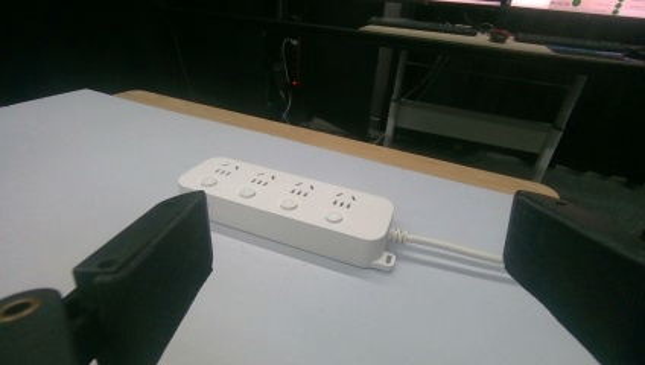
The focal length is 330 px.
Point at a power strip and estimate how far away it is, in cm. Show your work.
Position in the image: (314, 216)
Opposite edges: (180, 182), (386, 236)
Size in pixels = √((386 − 180)² + (236 − 182)²) = 213 px
Actual size ≈ 19.3 cm
Distance = focal length × actual size / size in pixels = 330 × 19.3 / 213 = 29.9 cm
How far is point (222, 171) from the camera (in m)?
0.334
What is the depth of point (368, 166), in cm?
43.7
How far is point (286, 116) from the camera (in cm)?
220.3
